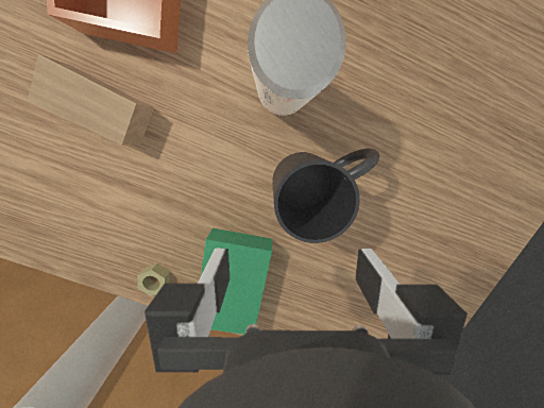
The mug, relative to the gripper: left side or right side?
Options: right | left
right
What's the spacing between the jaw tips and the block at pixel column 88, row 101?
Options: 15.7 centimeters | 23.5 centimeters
23.5 centimeters
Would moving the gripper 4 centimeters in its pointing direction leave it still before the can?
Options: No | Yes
No
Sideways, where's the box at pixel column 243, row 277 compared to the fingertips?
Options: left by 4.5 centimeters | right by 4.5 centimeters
left by 4.5 centimeters
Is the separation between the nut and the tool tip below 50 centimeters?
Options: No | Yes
Yes
